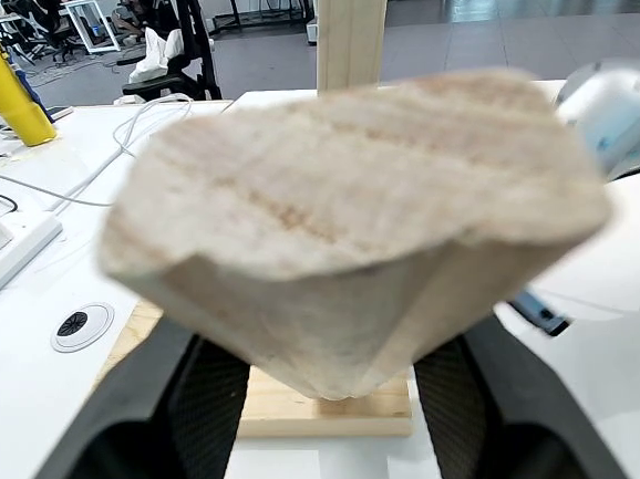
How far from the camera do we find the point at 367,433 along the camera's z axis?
0.708 ft

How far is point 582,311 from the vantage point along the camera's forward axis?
26.7cm

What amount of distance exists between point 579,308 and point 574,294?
0.01 meters

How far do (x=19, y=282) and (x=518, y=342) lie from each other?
52.1 cm

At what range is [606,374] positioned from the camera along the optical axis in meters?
0.23

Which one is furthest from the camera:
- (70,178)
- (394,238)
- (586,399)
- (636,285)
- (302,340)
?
(70,178)

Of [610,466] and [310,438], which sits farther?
[310,438]

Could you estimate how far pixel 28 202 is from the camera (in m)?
0.55

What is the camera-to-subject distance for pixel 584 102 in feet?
0.55

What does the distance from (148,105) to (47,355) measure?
0.66 meters

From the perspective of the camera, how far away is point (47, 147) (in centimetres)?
72.3

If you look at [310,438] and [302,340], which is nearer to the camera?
[302,340]

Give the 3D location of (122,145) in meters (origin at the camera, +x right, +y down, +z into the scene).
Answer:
(-0.378, -0.179, 0.663)

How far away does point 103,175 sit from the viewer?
0.58 metres

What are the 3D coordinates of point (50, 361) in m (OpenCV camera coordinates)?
(-0.248, 0.112, 0.309)

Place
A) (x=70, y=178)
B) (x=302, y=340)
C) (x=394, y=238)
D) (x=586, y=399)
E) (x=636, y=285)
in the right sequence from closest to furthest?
(x=394, y=238) < (x=302, y=340) < (x=586, y=399) < (x=636, y=285) < (x=70, y=178)

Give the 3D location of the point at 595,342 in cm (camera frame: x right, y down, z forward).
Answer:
(20.9, 7.8, 24.7)

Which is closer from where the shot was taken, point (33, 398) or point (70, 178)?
point (33, 398)

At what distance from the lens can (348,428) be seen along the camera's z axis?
8.39 inches

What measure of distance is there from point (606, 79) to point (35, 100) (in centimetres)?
93.8

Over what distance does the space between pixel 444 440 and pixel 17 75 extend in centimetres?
94.3

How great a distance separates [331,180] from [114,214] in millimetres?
29

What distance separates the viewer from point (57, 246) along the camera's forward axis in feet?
1.47
